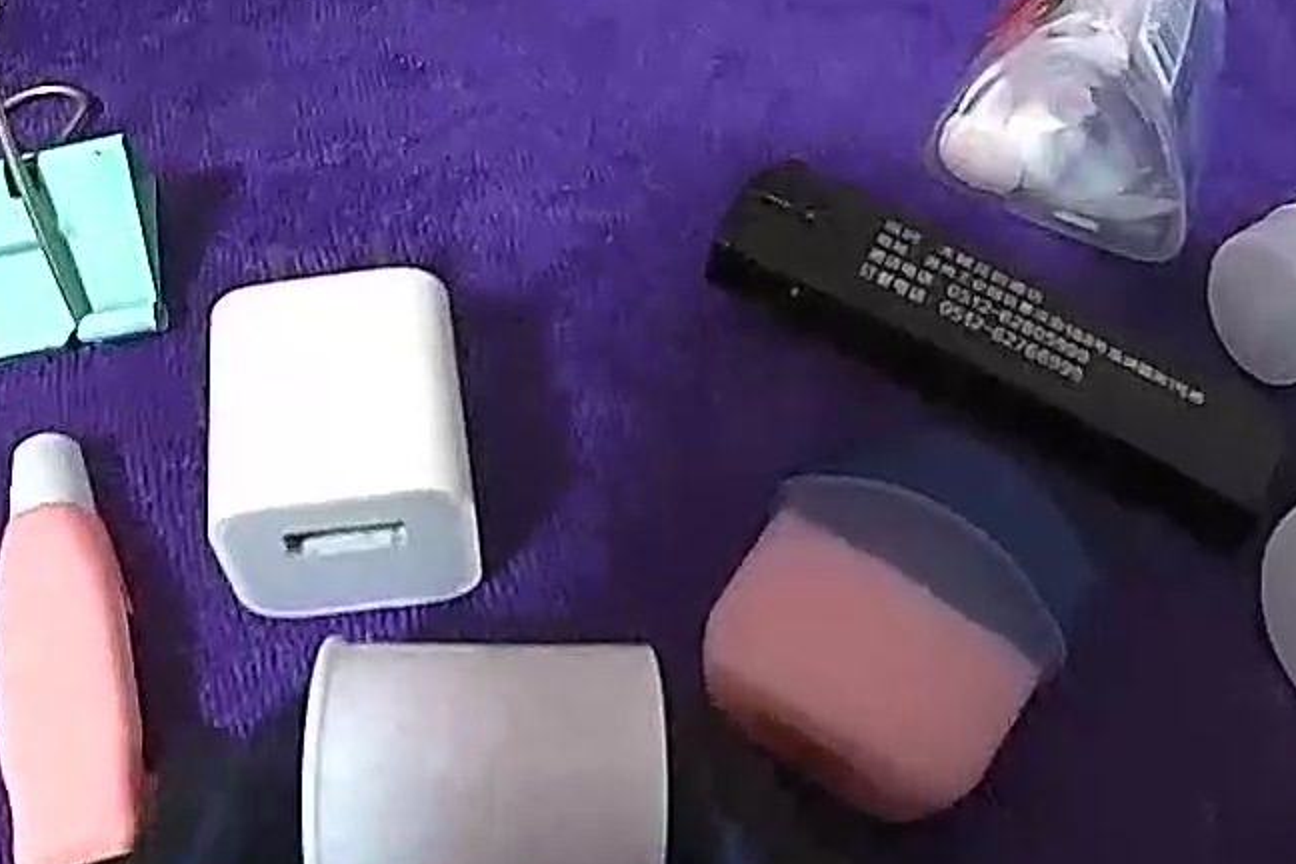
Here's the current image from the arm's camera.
Does the left side of the frame lie nearer to the mint-green binder clip than the right side does?
A) yes
B) no
Answer:
A)
Suppose the camera faces due south. Is the mint-green binder clip on the west or east side of the white cube charger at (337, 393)?
A) east
B) west
Answer:
A)
Does moving the white cube charger to the image centre require increasing its x-coordinate?
A) yes
B) no
Answer:
A)
